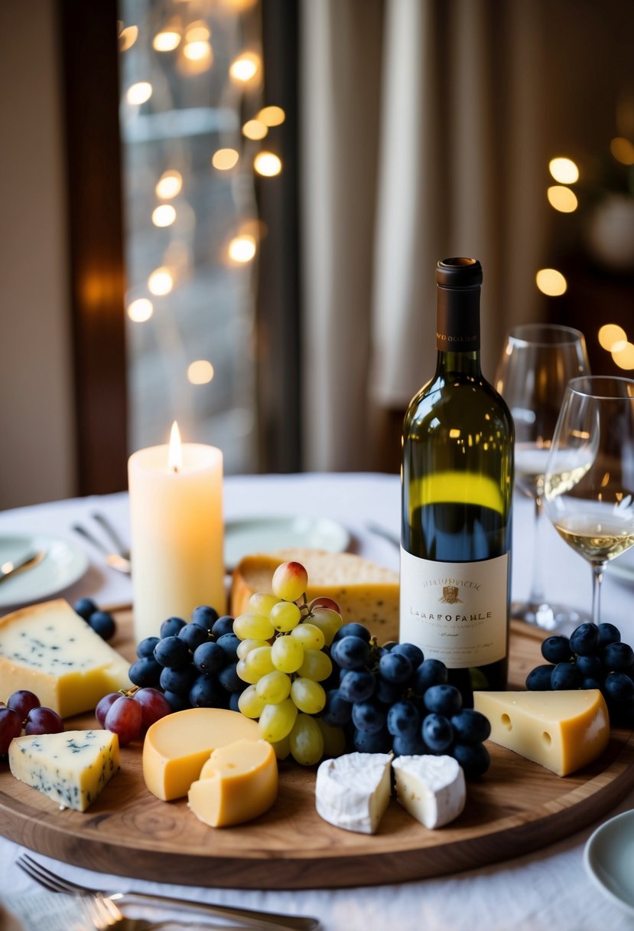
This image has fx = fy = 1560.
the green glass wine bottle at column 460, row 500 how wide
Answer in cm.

7.0 centimetres

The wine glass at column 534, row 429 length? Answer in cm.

23.6 centimetres

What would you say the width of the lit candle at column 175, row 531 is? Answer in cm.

6.4 centimetres

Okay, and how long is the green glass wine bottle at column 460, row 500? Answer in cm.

28.9 centimetres

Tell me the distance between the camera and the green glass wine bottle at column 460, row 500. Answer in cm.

102.9 centimetres

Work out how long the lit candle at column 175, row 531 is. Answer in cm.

15.3 centimetres

